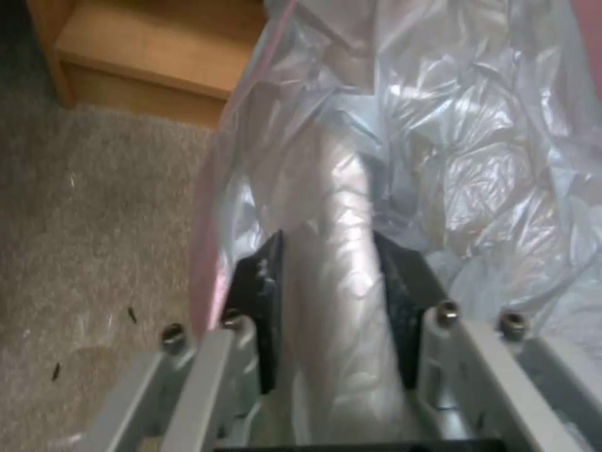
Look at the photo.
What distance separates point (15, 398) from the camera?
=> 27.8 cm
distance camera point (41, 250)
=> 32.7 cm
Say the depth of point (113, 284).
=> 33.7 cm
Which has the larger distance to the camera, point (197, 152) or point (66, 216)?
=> point (197, 152)
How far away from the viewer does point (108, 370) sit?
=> 30.6 cm
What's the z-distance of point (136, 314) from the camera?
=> 33.2 cm
